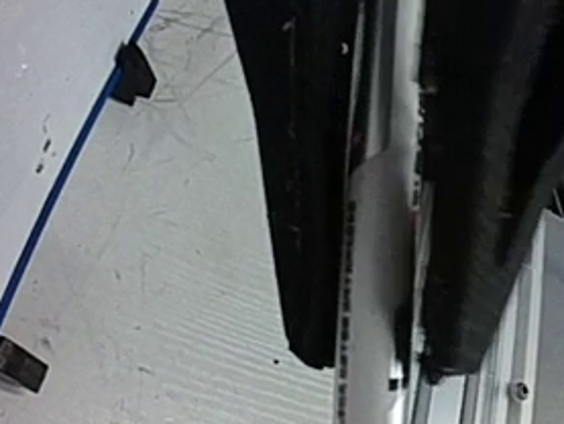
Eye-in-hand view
The distance from the camera to the spot at pixel <554, 363> exceeds that to the spot at pixel <385, 329> by 12.3 in.
The distance from the camera to the spot at pixel <235, 329> exceeds that to the spot at pixel <25, 147> by 2.5 in.
The range from the camera to the spot at pixel <540, 43> is 3.1 in.
